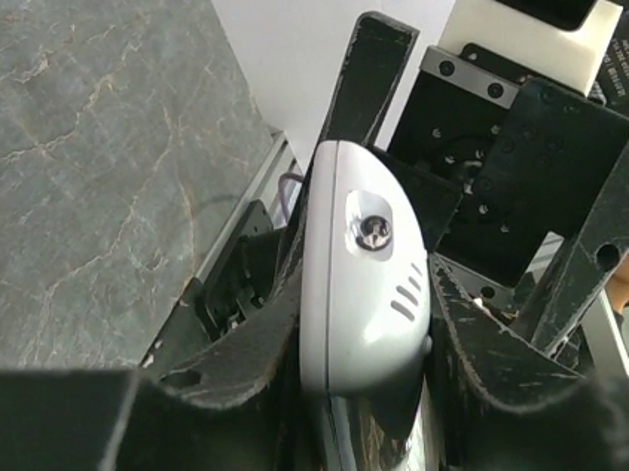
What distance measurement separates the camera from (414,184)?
0.23 meters

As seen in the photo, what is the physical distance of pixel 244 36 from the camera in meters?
0.73

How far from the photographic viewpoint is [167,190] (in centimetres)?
46.7

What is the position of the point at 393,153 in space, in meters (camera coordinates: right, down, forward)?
(0.032, -0.034, 0.236)

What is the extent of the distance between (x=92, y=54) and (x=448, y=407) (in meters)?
0.41

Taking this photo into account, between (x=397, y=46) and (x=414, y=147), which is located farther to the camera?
(x=414, y=147)

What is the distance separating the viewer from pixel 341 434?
0.283ft

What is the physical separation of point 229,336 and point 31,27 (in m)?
0.35

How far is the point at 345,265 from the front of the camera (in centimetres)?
8.2

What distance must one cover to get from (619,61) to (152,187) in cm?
33.2

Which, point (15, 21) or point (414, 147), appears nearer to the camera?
point (414, 147)

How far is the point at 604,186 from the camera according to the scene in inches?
7.25

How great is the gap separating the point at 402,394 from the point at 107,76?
1.331ft

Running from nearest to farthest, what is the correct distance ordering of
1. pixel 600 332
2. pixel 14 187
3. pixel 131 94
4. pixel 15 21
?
pixel 14 187 → pixel 15 21 → pixel 131 94 → pixel 600 332

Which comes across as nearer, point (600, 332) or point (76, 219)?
point (76, 219)

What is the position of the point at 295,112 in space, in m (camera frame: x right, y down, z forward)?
(-0.025, -0.165, 0.778)

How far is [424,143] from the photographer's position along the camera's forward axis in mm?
231

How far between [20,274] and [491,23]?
25.3cm

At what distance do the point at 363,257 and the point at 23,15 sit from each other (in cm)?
36.0

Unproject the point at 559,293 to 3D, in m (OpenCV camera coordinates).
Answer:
(0.080, 0.019, 0.183)

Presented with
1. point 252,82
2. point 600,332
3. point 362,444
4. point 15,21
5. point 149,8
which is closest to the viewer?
point 362,444

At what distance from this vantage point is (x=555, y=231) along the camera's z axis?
0.704 feet

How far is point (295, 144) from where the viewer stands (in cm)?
80.7
